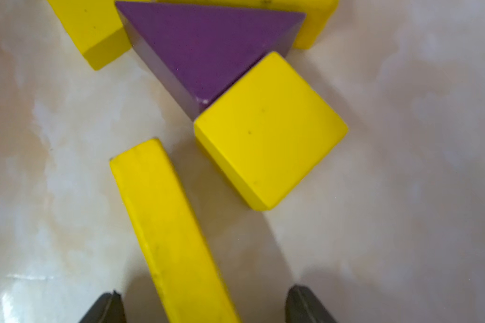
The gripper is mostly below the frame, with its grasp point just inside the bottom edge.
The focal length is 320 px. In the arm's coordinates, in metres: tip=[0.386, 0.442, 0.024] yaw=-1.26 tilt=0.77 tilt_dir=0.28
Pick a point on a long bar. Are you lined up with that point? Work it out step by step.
Long bar: pixel (179, 248)
Going straight down, the gripper lands at: (206, 309)
Offset right in the image ≈ -0.007 m
Offset up in the image ≈ 0.017 m
Image right, in the arm's axes = (cos(yaw), sin(yaw)) = (cos(-1.26), sin(-1.26)) = (0.306, -0.952)
Image up, in the arm's axes = (-sin(yaw), cos(yaw)) = (0.952, 0.306)
Move = offset right × image right + offset up × image up = -0.007 × (0.306, -0.952) + 0.017 × (0.952, 0.306) = (0.014, 0.012) m
Goal = tip + move = (0.386, 0.442) + (0.014, 0.012) = (0.400, 0.454) m
Length of the move = √(0.014² + 0.012²) = 0.018 m
Lined up (within 0.02 m)? 0.018 < 0.02, so yes
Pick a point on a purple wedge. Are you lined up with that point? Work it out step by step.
Purple wedge: pixel (204, 48)
Going straight down, the gripper lands at: (206, 309)
Offset right in the image ≈ -0.002 m
Offset up in the image ≈ 0.067 m
Image right, in the arm's axes = (cos(yaw), sin(yaw)) = (cos(-1.26), sin(-1.26)) = (0.306, -0.952)
Image up, in the arm's axes = (-sin(yaw), cos(yaw)) = (0.952, 0.306)
Move = offset right × image right + offset up × image up = -0.002 × (0.306, -0.952) + 0.067 × (0.952, 0.306) = (0.063, 0.022) m
Goal = tip + move = (0.386, 0.442) + (0.063, 0.022) = (0.449, 0.464) m
Length of the move = √(0.063² + 0.022²) = 0.067 m
Lined up (within 0.02 m)? 0.067 ≥ 0.02, so no
